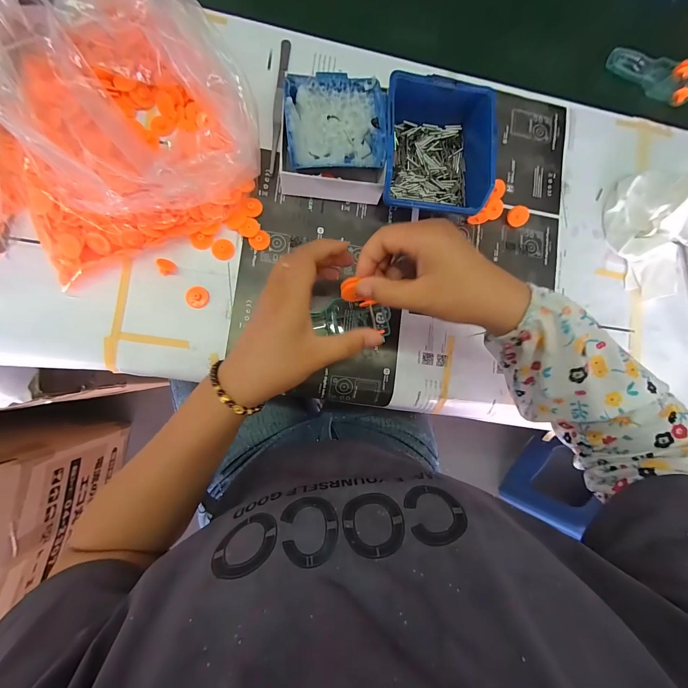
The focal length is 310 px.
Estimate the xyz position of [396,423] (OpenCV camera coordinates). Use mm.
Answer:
(84, 127, 500)

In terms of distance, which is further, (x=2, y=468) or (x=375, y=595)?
(x=2, y=468)

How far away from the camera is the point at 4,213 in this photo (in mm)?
289

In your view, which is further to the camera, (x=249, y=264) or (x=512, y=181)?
(x=512, y=181)

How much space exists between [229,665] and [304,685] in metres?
0.034

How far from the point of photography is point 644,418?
9.51 inches

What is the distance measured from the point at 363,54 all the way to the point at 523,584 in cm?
51.7

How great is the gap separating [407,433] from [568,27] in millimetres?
1128

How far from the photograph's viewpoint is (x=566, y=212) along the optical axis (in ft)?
1.295

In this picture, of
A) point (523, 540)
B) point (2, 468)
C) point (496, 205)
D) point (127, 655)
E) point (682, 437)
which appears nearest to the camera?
point (127, 655)

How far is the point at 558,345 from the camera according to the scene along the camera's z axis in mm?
229

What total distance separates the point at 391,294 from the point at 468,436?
101.0 centimetres

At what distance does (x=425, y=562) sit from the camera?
0.175m

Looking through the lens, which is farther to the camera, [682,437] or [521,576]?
[682,437]

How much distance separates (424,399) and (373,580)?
0.692ft

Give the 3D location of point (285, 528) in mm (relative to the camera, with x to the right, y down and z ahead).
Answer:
(-35, 112, 190)

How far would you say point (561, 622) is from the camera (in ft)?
0.488

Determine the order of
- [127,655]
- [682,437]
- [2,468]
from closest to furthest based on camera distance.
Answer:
[127,655] → [682,437] → [2,468]

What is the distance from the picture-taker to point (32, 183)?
0.278 metres

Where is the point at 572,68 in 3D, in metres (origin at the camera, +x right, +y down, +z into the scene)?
(0.625, -0.755, 0.856)

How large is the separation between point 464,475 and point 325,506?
1024 mm

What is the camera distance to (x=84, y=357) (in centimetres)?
31.2

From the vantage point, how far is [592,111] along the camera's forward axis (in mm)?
406
